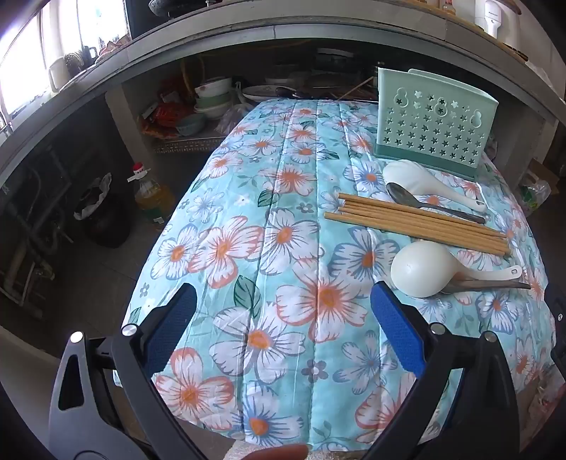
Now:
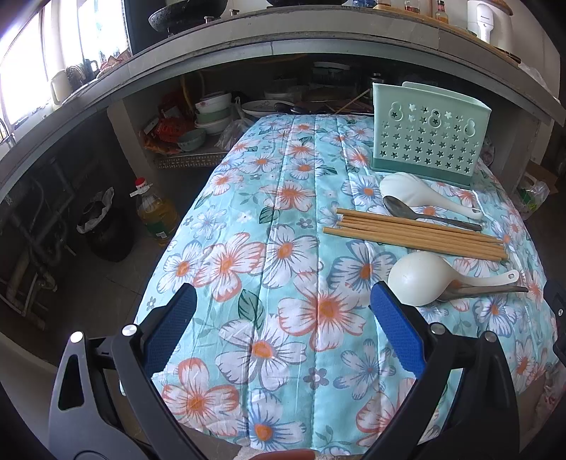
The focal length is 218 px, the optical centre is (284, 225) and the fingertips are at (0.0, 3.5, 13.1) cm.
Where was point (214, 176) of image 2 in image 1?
[212, 158]
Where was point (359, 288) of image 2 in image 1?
[361, 277]
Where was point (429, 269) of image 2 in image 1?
[433, 260]
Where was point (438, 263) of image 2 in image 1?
[442, 253]
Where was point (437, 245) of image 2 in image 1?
[441, 235]
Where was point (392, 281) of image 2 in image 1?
[395, 270]
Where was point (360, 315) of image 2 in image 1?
[362, 305]
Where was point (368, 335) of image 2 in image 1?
[370, 327]
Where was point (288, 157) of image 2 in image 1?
[289, 140]
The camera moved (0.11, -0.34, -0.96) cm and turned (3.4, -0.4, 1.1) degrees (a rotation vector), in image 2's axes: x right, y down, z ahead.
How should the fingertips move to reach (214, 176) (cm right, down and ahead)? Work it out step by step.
Same point in image 1: (212, 158)
Lens distortion: small
Corrected for the turn = (212, 158) rotated by (-3.4, 0.4, -1.1) degrees = (214, 173)
Disparity in y = 173 - 176 = -3 px, too small to triangulate
Depth by eye ≈ 33.8 cm
Right of the camera ≈ -11.4 cm
Down from the camera ≈ -8.1 cm
From the fingertips = (right, down, depth) - fingertips = (-11.4, -8.1, 33.8) - (0.0, 3.5, 13.1) = (-11.4, -11.6, 20.7) cm
Between the fingers? no
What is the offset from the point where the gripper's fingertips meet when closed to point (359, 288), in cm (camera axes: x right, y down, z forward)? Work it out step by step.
Same point in image 1: (361, 277)
Lens distortion: small
Corrected for the turn = (361, 277) rotated by (-3.4, 0.4, -1.1) degrees = (365, 289)
Disparity in x = 365 - 359 = 6 px, too small to triangulate
Depth by eye ≈ 18.0 cm
Right of the camera ≈ 6.7 cm
Down from the camera ≈ 5.6 cm
From the fingertips = (right, down, depth) - fingertips = (6.7, 5.6, 18.0) - (0.0, 3.5, 13.1) = (6.7, 2.1, 4.9) cm
Between the fingers? no
